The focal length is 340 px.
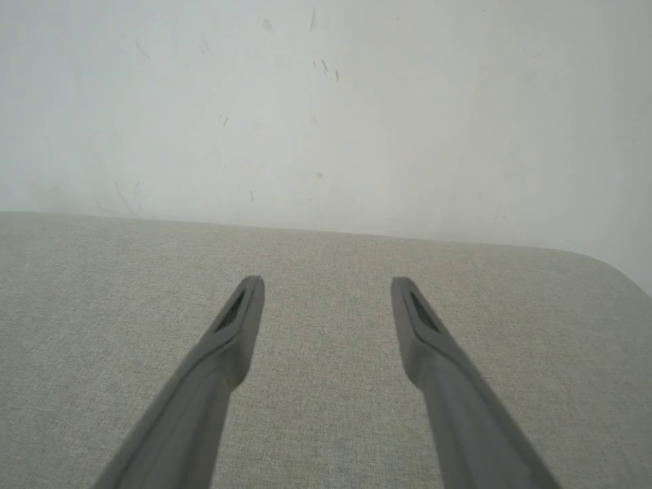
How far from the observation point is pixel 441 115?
483 millimetres

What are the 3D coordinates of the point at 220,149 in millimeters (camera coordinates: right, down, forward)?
(-176, -159, 559)

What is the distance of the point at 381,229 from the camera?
600mm

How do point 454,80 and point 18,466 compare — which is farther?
point 454,80

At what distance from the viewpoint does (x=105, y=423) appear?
222 millimetres

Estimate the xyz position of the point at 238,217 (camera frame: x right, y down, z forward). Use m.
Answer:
(-0.164, -0.050, 0.630)

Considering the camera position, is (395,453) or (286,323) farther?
(286,323)

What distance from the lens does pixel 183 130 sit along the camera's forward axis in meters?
0.551

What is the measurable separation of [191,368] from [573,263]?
0.508 m

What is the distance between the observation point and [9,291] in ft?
1.087

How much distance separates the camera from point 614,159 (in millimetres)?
480

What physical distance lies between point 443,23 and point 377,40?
0.279 ft

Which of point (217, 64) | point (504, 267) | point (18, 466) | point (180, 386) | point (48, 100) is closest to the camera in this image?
point (180, 386)

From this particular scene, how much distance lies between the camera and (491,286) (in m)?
0.370

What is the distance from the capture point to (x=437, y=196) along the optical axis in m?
0.552

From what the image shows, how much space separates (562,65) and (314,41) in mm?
329

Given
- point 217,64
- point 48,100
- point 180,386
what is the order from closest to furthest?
point 180,386 → point 217,64 → point 48,100

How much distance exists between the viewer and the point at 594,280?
0.403 m

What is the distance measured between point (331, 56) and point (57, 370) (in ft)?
1.527

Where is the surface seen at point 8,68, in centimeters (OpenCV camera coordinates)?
(-52.6, -29.2, 53.2)

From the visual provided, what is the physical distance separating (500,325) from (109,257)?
1.402 feet

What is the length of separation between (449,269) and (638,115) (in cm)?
35.9

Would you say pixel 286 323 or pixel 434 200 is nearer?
pixel 286 323
